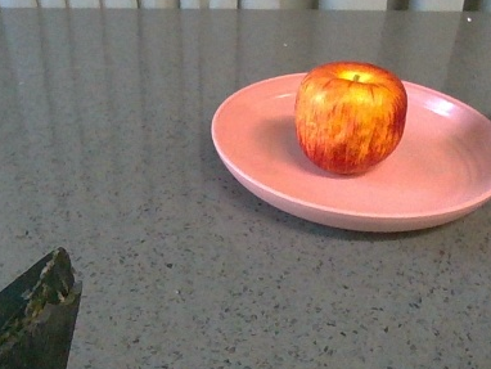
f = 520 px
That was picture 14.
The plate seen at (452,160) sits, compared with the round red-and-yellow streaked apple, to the right in the photo.
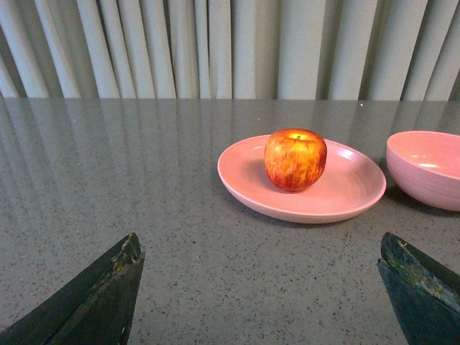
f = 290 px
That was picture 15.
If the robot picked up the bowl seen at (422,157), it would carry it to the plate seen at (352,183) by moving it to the left in the frame.
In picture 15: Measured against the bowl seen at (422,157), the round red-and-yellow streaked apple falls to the left in the image.
